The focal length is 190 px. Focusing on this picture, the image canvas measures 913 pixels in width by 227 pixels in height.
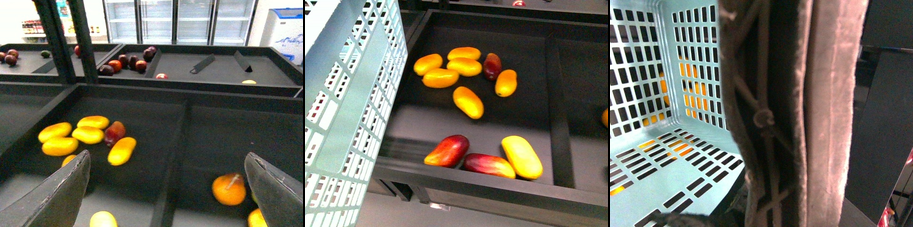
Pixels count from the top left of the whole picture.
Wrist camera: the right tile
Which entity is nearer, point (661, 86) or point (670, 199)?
point (670, 199)

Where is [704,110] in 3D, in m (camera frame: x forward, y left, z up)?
(0.320, 0.097, 0.009)

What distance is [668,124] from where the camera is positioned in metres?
0.331

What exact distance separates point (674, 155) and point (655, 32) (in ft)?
0.606

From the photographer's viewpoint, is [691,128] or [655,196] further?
[691,128]

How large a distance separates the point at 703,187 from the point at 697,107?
145mm

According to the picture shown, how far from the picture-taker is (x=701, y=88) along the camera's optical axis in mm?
307

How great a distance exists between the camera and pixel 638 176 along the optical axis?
237mm

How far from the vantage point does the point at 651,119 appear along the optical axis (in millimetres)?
309

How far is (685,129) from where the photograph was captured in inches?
12.94

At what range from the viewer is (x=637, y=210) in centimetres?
19.9

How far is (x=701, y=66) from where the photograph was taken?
29.2 centimetres

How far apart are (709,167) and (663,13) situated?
0.232 metres

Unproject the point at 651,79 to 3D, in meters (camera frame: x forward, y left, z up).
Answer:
(0.291, 0.172, 0.058)

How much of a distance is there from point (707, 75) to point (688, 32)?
6.7cm

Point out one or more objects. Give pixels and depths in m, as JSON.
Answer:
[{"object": "lattice wall", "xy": [638, 71], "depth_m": 0.275}]

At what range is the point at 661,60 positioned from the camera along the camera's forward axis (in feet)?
0.969
